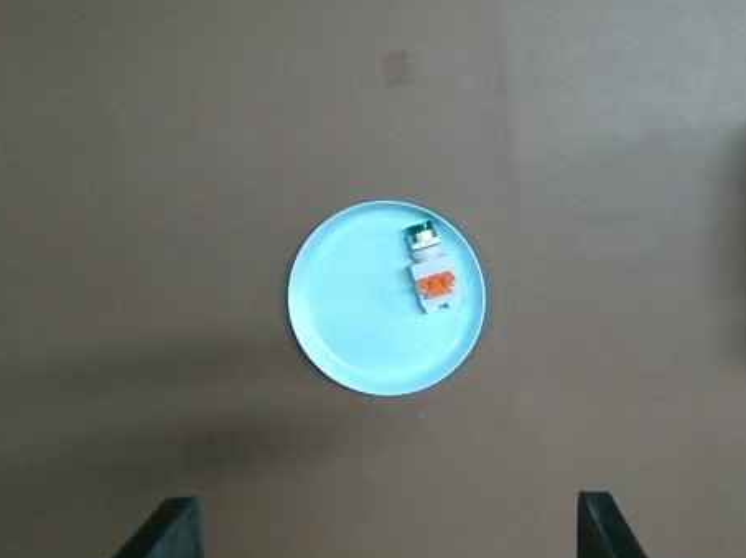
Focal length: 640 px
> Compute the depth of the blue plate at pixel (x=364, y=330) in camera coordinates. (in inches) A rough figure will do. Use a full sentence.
The camera is separated from the blue plate at pixel (x=364, y=330) by 24 inches.
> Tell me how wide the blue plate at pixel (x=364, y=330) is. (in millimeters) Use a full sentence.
Edge to edge, the blue plate at pixel (x=364, y=330) spans 184 millimeters.
